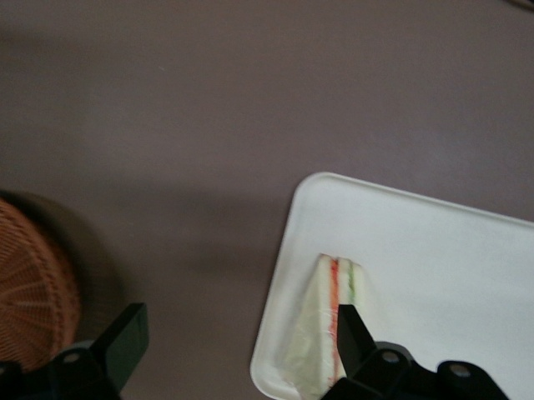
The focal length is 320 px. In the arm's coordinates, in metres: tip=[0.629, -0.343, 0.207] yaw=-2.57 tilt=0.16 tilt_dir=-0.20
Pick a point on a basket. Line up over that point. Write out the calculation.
Basket: at (34, 292)
Going straight down, the gripper lands at: (279, 240)
Offset right in the image ≈ -0.293 m
Offset up in the image ≈ -0.061 m
Image right, in the arm's axes = (cos(yaw), sin(yaw)) = (cos(-2.57), sin(-2.57)) = (-0.841, -0.541)
Image up, in the arm's axes = (-sin(yaw), cos(yaw)) = (0.541, -0.841)
Move = offset right × image right + offset up × image up = -0.293 × (-0.841, -0.541) + (-0.061) × (0.541, -0.841) = (0.213, 0.210) m
Goal = tip + move = (0.629, -0.343) + (0.213, 0.210) = (0.842, -0.133) m
Length of the move = √(0.213² + 0.210²) = 0.299 m
Lined up before moving (within 0.02 m)? 0.299 ≥ 0.02, so no
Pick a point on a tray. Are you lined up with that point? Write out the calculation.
Tray: at (434, 275)
Going straight down, the gripper lands at: (279, 240)
Offset right in the image ≈ 0.168 m
Offset up in the image ≈ -0.037 m
Image right, in the arm's axes = (cos(yaw), sin(yaw)) = (cos(-2.57), sin(-2.57)) = (-0.841, -0.541)
Image up, in the arm's axes = (-sin(yaw), cos(yaw)) = (0.541, -0.841)
Move = offset right × image right + offset up × image up = 0.168 × (-0.841, -0.541) + (-0.037) × (0.541, -0.841) = (-0.161, -0.060) m
Goal = tip + move = (0.629, -0.343) + (-0.161, -0.060) = (0.468, -0.403) m
Length of the move = √((-0.161)² + (-0.060)²) = 0.172 m
Lined up (within 0.02 m)? 0.172 ≥ 0.02, so no
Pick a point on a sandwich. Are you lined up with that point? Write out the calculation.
Sandwich: at (322, 325)
Going straight down, the gripper lands at: (279, 240)
Offset right in the image ≈ 0.047 m
Offset up in the image ≈ -0.085 m
Image right, in the arm's axes = (cos(yaw), sin(yaw)) = (cos(-2.57), sin(-2.57)) = (-0.841, -0.541)
Image up, in the arm's axes = (-sin(yaw), cos(yaw)) = (0.541, -0.841)
Move = offset right × image right + offset up × image up = 0.047 × (-0.841, -0.541) + (-0.085) × (0.541, -0.841) = (-0.086, 0.046) m
Goal = tip + move = (0.629, -0.343) + (-0.086, 0.046) = (0.543, -0.297) m
Length of the move = √((-0.086)² + 0.046²) = 0.098 m
Lined up (within 0.02 m)? 0.098 ≥ 0.02, so no
